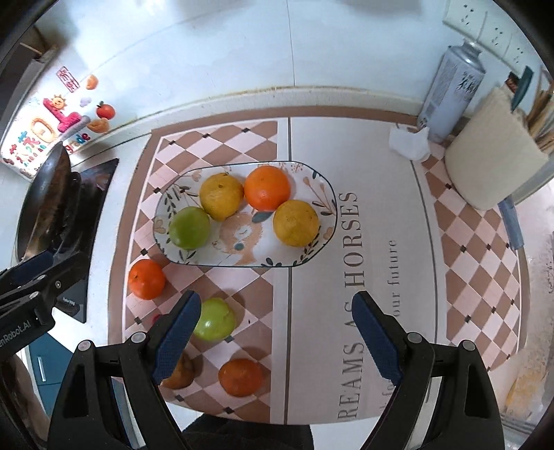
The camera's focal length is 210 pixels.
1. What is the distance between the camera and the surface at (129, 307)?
Depth: 11.5 in.
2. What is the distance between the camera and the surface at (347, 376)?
Depth: 9.1 in.
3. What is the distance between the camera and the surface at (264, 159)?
Depth: 13.6 in.
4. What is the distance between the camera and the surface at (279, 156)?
Depth: 13.5 in.
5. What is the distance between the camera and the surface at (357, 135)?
Depth: 13.5 in.
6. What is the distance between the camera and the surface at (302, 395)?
Depth: 9.0 in.
